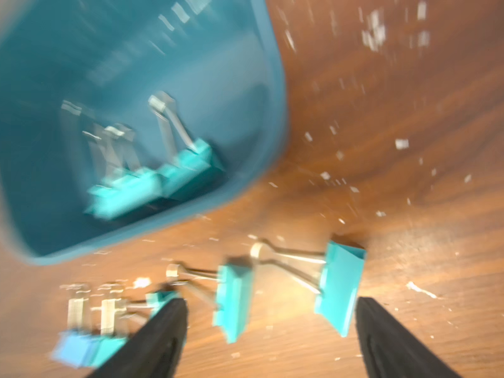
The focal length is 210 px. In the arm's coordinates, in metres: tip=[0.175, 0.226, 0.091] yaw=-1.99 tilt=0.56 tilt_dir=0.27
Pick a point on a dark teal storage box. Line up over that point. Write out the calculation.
Dark teal storage box: pixel (31, 65)
Spot straight below the gripper: (300, 256)
Gap right in the image ≈ -0.225 m
Gap up in the image ≈ 0.146 m
Image right, in the arm's axes = (cos(yaw), sin(yaw)) = (cos(-1.99), sin(-1.99)) = (-0.407, -0.913)
Image up, in the arm's axes = (-sin(yaw), cos(yaw)) = (0.913, -0.407)
Move = gap right × image right + gap up × image up = -0.225 × (-0.407, -0.913) + 0.146 × (0.913, -0.407) = (0.225, 0.146) m
New position = tip + move = (0.175, 0.226) + (0.225, 0.146) = (0.400, 0.372) m
Length of the move = √(0.225² + 0.146²) = 0.268 m
Already lined up (within 0.02 m)? 0.268 ≥ 0.02, so no
